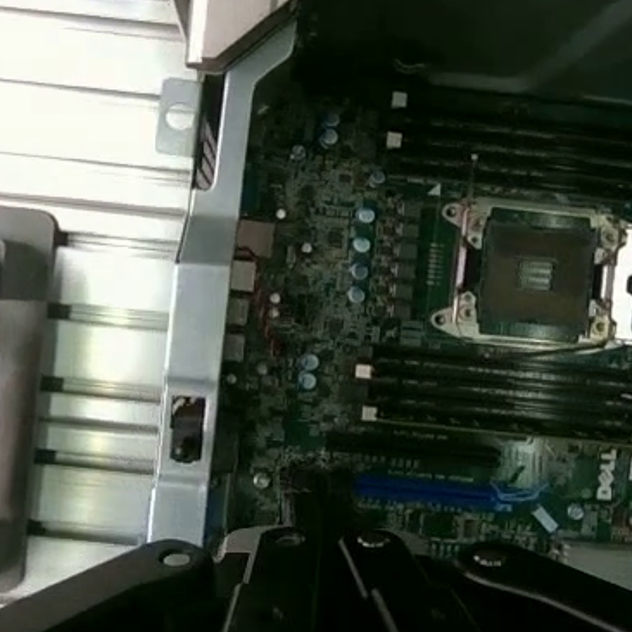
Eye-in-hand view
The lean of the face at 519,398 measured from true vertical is 89°.
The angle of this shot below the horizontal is 86°.
